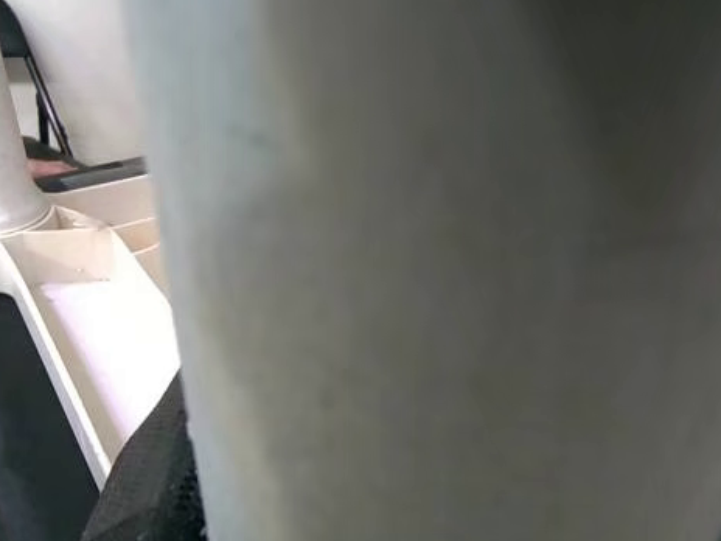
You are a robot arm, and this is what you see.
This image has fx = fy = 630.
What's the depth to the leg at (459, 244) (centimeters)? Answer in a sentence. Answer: It's about 4.9 centimeters away.
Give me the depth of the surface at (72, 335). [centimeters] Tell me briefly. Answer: 28.1 centimeters, roughly.
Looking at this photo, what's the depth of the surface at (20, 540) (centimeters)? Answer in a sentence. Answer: I'd estimate 22.9 centimeters.
